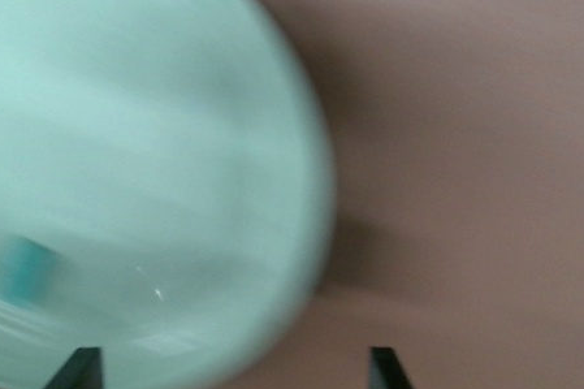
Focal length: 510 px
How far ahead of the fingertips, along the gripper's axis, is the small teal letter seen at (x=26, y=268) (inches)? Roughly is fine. 2
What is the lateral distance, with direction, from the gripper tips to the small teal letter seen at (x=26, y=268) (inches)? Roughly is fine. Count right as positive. -4
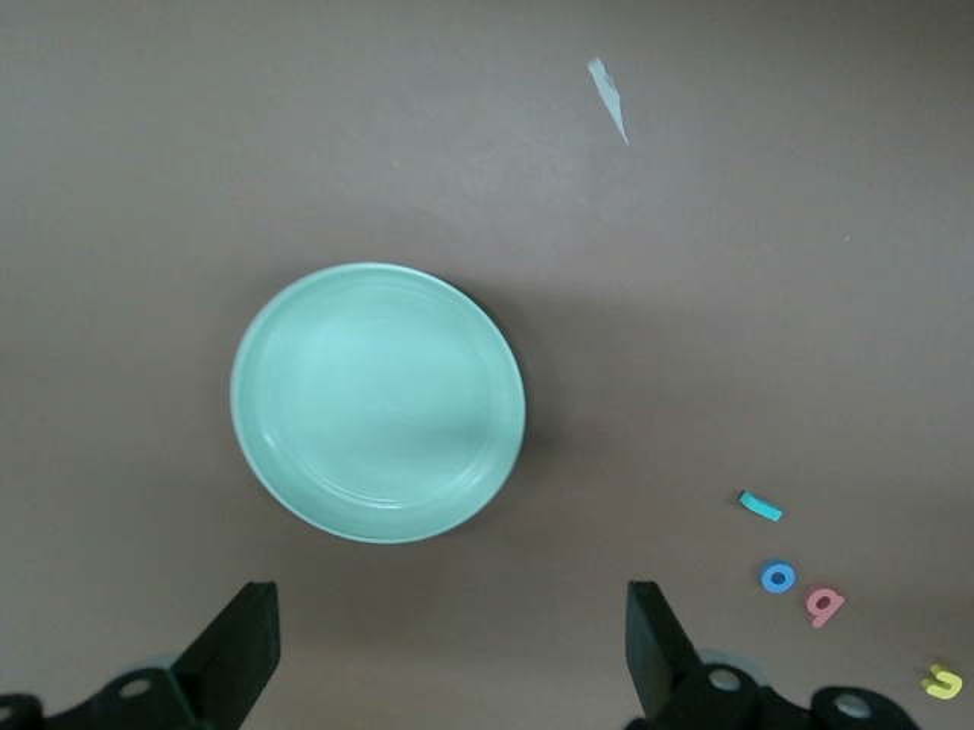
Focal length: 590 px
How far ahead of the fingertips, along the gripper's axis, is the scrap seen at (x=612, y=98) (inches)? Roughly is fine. 9
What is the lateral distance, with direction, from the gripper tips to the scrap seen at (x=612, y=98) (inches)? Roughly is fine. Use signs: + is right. 3
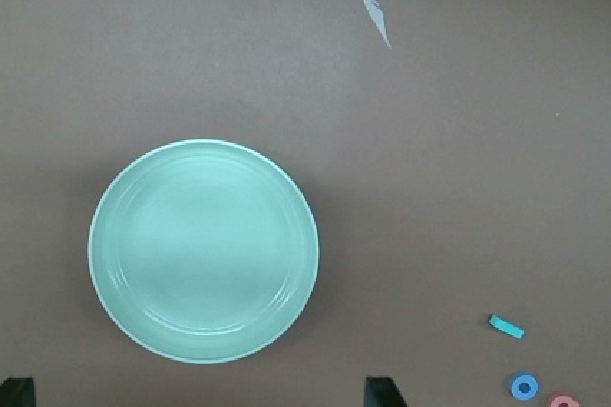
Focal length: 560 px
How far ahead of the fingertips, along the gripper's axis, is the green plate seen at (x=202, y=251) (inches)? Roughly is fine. 13
